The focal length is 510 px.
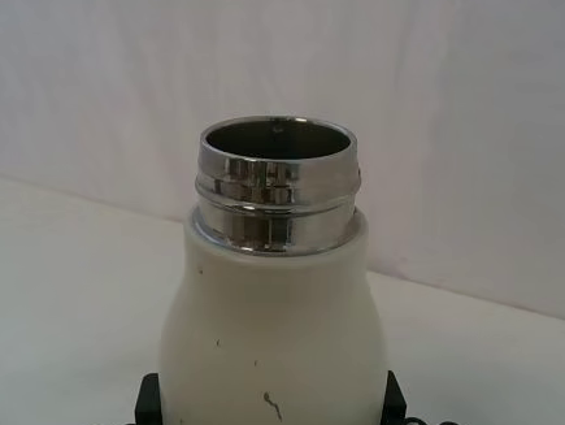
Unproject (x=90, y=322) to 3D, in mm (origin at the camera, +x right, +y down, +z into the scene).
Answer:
(-162, 93, 420)

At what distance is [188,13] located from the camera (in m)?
0.465

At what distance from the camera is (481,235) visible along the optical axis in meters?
0.441

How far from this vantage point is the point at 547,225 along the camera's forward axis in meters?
0.416

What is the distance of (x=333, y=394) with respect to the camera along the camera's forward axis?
134 millimetres

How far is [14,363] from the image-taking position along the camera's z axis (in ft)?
1.212

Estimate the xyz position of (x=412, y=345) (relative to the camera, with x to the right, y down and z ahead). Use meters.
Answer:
(0.104, 0.106, 0.415)

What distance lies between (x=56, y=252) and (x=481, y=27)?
448 mm

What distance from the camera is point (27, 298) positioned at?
0.448m

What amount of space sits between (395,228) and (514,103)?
14.2 cm

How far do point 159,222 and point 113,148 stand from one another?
101 mm

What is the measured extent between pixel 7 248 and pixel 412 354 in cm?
42.4

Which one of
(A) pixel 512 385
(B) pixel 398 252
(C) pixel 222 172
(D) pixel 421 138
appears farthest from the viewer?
(B) pixel 398 252

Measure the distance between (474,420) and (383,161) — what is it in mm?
213

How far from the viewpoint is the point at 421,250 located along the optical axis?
46.9 cm

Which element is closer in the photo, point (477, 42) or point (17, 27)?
point (477, 42)

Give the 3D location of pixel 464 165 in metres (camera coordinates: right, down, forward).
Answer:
(0.145, -0.037, 0.421)

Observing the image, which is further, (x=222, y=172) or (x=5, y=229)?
(x=5, y=229)

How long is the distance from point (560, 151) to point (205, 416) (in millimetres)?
354

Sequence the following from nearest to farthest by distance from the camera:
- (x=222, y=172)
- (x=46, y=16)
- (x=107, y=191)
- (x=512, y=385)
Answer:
1. (x=222, y=172)
2. (x=512, y=385)
3. (x=46, y=16)
4. (x=107, y=191)

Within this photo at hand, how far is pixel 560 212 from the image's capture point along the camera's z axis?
408mm

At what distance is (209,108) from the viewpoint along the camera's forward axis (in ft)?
1.626
